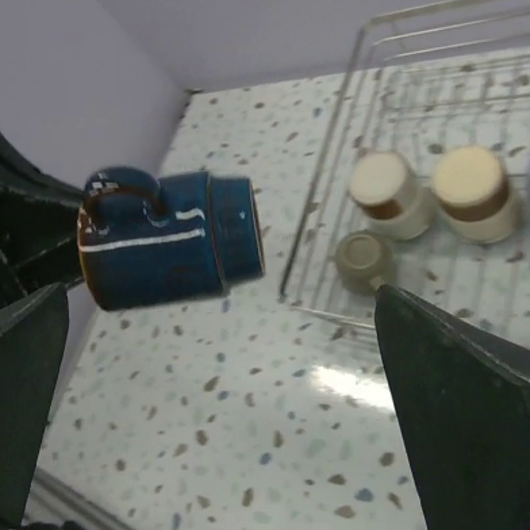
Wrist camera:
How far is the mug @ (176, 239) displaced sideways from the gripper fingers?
left 0.020 m

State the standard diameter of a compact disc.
A standard compact disc is 12 centimetres in diameter.

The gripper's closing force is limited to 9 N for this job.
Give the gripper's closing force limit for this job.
The closing force limit is 9 N.

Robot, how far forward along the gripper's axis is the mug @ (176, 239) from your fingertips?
0.063 m

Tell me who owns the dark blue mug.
I can't tell who owns the mug from the photo.

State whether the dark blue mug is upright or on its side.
The dark blue mug is on its side.

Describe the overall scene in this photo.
A dark blue mug is held on its side above a pale speckled surface, with dark gripper fingers at the edges of the view. To the right, a metal wire rack holds three upside-down cups in cream and beige tones. A plain pale wall stands behind the surface.

